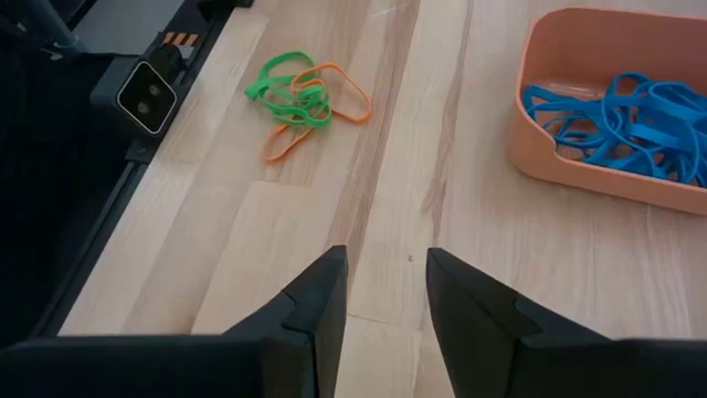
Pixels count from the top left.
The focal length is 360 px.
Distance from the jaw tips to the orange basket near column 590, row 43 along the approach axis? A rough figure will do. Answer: 16 centimeters
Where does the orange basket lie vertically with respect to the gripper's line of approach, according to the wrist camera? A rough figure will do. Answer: 7 centimeters up
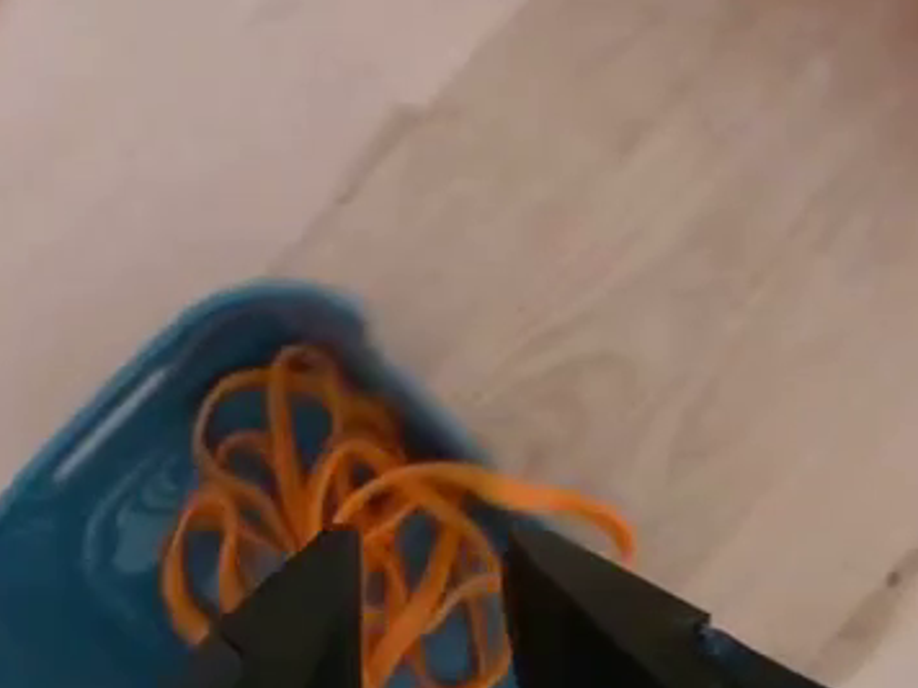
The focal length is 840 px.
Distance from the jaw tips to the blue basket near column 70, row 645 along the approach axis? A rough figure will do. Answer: 7 centimeters
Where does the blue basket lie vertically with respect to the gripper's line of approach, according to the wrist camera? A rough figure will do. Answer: 6 centimeters down
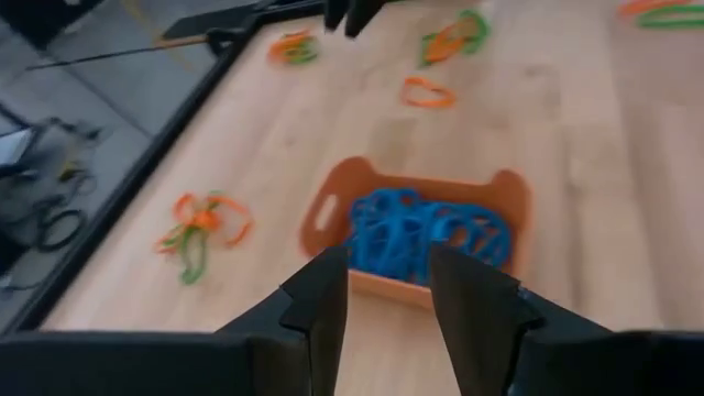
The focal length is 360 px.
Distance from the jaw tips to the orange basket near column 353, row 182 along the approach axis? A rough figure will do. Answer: 20 centimeters
